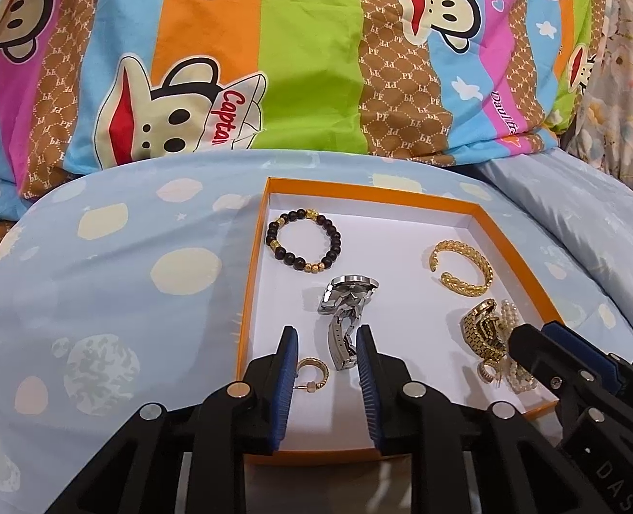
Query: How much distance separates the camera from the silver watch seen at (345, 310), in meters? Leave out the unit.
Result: 0.17
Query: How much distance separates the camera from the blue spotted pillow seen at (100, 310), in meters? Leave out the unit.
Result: 0.15
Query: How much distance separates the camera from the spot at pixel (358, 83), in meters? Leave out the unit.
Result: 0.36
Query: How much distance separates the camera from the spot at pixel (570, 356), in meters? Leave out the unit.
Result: 0.08
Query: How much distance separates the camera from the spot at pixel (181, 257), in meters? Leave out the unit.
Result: 0.19
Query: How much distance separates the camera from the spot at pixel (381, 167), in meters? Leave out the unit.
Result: 0.35
